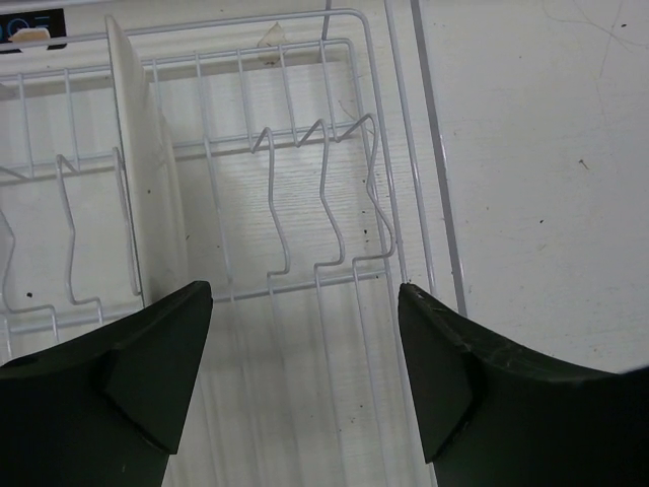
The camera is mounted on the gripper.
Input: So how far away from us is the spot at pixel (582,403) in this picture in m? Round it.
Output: ~0.05 m
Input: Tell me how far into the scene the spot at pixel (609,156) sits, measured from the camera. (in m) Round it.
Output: ~0.32 m
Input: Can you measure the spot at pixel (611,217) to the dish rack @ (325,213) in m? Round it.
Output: ~0.24 m
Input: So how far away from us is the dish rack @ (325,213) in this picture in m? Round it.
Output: ~0.31 m
